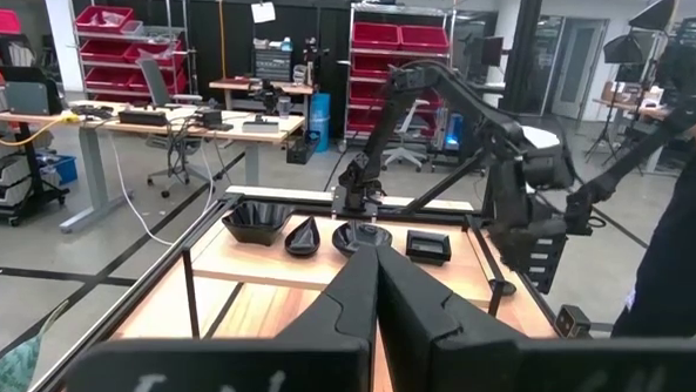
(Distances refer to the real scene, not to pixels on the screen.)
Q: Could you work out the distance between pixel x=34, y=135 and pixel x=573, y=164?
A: 2.91 m
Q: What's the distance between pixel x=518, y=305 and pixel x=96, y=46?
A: 4.43 m
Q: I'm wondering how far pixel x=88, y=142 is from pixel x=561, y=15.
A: 5.09 m
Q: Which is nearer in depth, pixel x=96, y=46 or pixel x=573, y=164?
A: Pixel x=573, y=164
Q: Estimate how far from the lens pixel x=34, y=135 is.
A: 2.33 m
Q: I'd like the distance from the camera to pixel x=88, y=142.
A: 2.48 m
